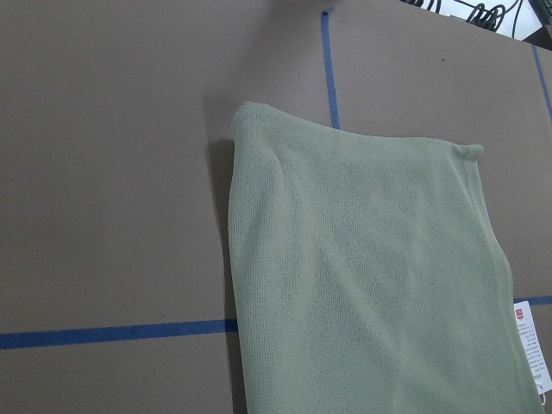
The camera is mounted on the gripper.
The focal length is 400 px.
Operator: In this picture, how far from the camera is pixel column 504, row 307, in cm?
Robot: 45.0 centimeters, roughly.
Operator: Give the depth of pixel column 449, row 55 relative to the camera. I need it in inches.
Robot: Somewhere near 21.5 inches.
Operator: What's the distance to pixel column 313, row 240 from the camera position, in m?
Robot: I'd estimate 0.377 meters.
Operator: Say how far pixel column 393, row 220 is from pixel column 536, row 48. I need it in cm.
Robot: Best guess: 46.0 centimeters.
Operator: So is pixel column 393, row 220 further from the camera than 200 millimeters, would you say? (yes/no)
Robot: Yes.
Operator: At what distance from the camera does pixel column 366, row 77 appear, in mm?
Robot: Maybe 469 millimeters.
